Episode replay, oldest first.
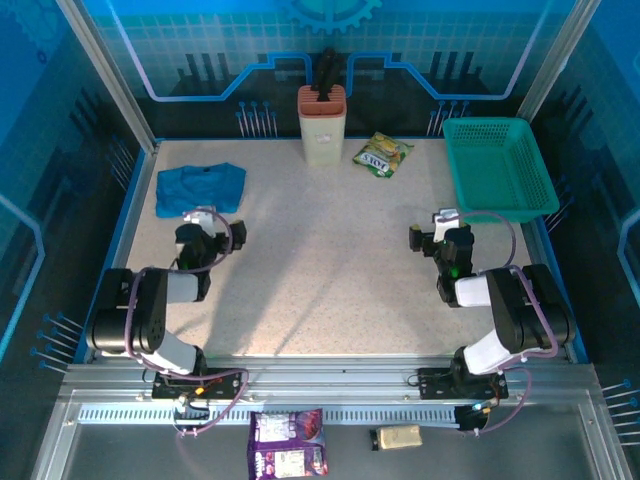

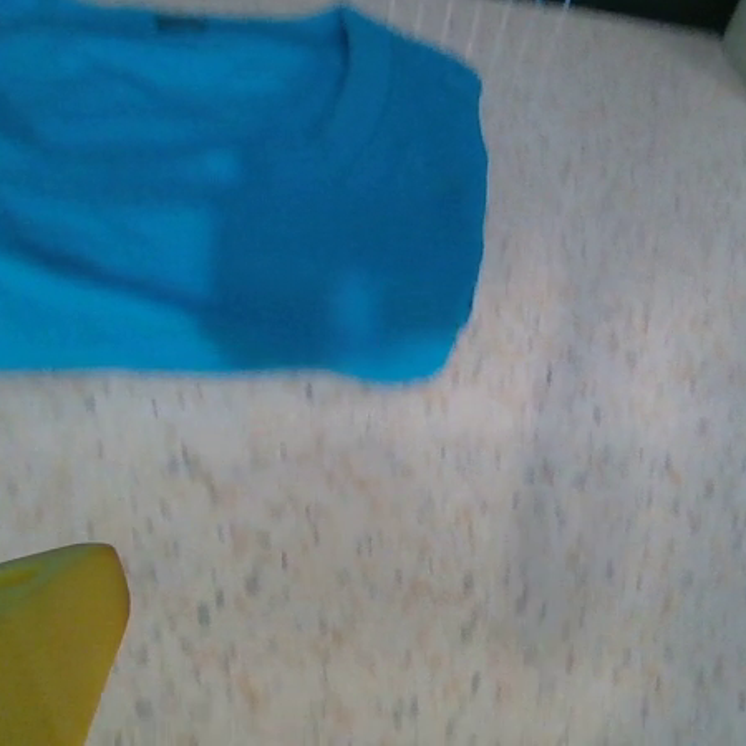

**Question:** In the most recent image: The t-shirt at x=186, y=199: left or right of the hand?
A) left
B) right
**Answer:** A)

